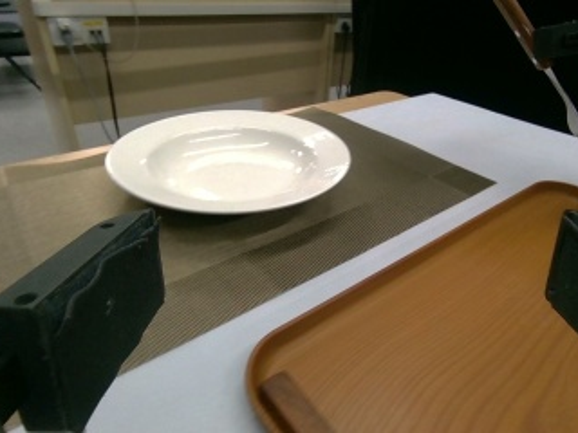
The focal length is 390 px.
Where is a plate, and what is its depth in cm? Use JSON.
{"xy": [226, 161], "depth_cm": 39.9}
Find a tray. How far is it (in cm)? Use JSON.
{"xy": [438, 350], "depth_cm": 22.3}
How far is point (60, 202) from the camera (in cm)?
33.2
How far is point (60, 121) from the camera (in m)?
1.466
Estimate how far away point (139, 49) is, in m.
1.402
